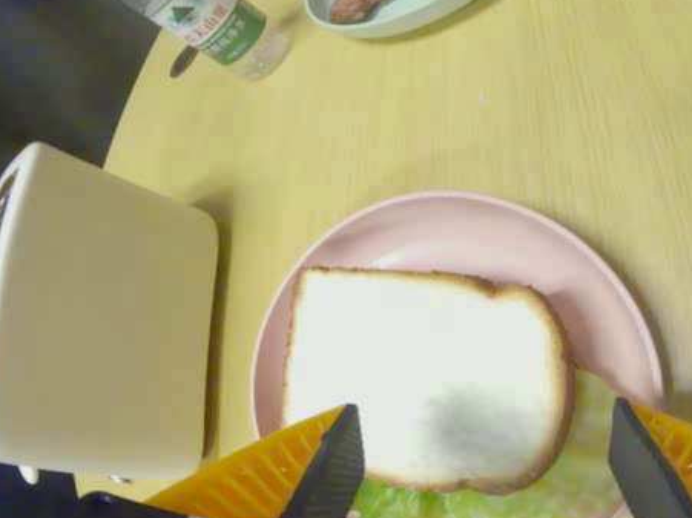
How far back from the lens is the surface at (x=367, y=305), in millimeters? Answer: The camera is 229 mm from the surface at (x=367, y=305).
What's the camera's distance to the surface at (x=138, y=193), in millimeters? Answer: Its depth is about 321 mm.
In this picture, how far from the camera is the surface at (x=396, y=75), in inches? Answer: Approximately 12.7 in.
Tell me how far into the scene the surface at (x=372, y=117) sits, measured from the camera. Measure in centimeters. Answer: I'd say 32.3 cm.
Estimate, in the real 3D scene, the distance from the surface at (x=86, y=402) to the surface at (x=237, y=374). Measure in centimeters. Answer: ~11.1 cm
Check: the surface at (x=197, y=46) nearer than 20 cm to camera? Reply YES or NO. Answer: NO.
